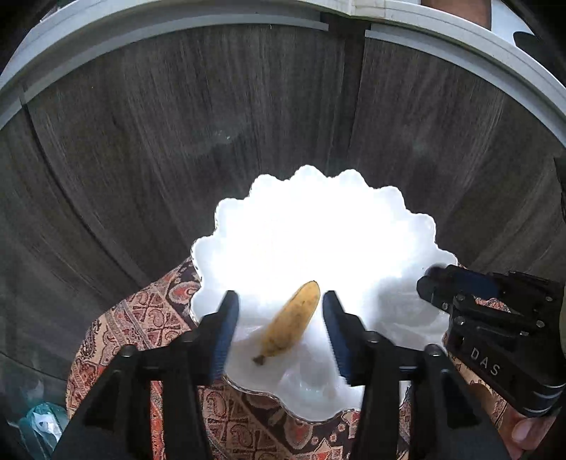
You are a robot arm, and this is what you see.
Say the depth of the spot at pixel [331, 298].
Measured from the camera, the spot at pixel [331, 298] is 0.113 m away.

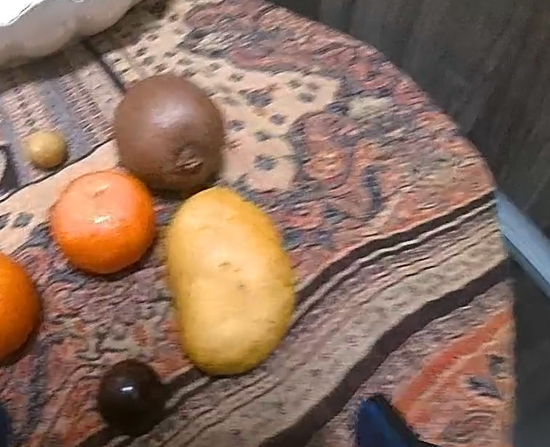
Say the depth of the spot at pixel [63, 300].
Measured from the camera, the spot at pixel [63, 300] is 0.178 m away.

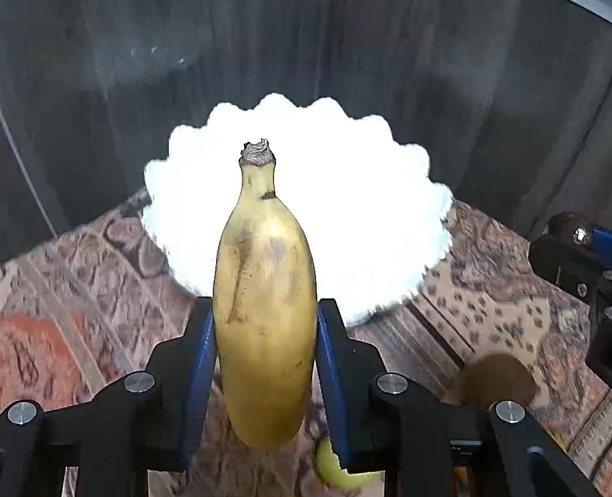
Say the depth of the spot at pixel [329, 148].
Measured from the camera, the spot at pixel [329, 148] is 0.436 m away.

